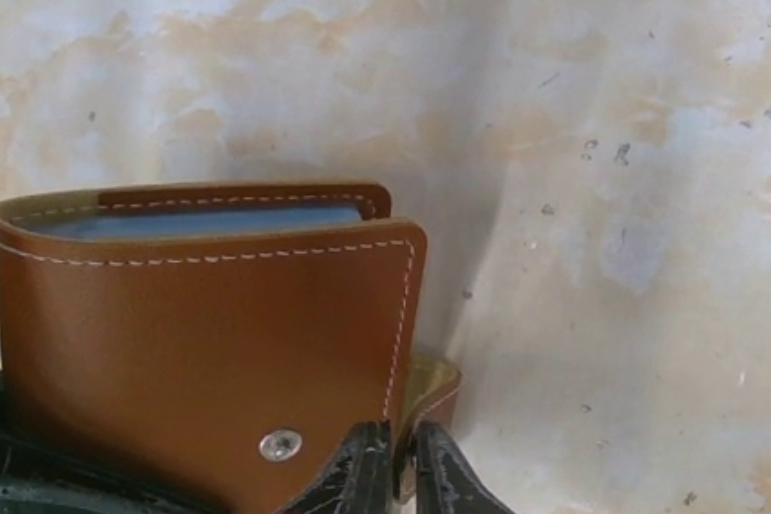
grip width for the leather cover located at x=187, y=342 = 0.074 m
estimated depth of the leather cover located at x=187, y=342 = 0.138 m
